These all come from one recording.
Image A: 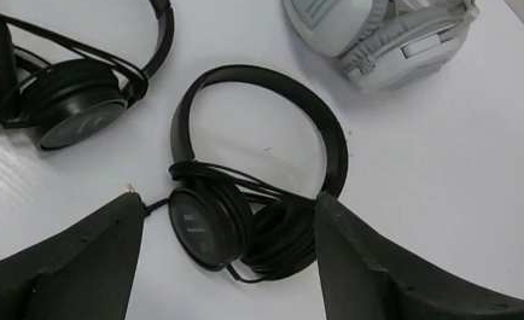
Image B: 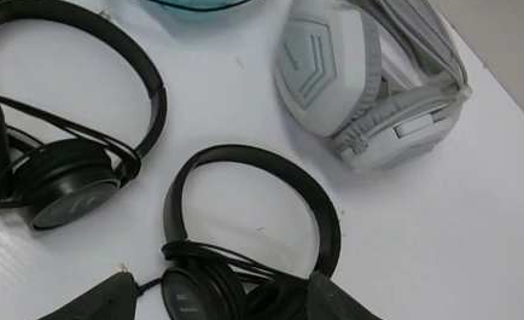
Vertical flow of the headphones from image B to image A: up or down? up
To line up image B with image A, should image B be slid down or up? up
